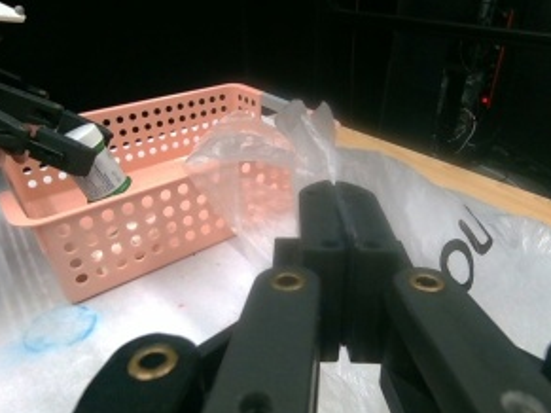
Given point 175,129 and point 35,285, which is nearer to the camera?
point 35,285

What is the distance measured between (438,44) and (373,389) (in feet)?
5.252

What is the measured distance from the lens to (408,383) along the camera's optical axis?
73mm

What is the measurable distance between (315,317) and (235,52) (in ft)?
4.593

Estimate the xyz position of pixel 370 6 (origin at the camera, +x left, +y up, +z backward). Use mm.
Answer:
(-314, 660, -1336)

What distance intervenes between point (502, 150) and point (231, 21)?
127.7cm

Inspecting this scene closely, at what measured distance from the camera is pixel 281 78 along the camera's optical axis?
57.12 inches

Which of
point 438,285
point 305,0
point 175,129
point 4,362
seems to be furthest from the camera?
point 305,0

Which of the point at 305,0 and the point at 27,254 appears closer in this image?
the point at 27,254

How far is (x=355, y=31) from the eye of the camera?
1.340m

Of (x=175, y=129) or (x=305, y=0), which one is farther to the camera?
(x=305, y=0)

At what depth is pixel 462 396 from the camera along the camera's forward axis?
4.9 cm

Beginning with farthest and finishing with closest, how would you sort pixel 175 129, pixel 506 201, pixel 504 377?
1. pixel 175 129
2. pixel 506 201
3. pixel 504 377

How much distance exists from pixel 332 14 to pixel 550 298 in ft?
3.962

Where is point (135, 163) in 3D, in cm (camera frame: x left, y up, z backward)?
(17.0, 5.2, -51.2)

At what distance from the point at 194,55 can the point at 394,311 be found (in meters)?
1.308

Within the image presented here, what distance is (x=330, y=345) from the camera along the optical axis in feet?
0.274

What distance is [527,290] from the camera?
292 mm

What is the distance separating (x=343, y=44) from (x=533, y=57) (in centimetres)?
82.0

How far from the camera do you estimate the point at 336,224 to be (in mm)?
93

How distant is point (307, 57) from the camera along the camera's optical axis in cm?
134.9

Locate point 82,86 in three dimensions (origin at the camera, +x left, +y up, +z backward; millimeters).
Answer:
(487, 304, -1064)

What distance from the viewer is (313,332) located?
0.061 m
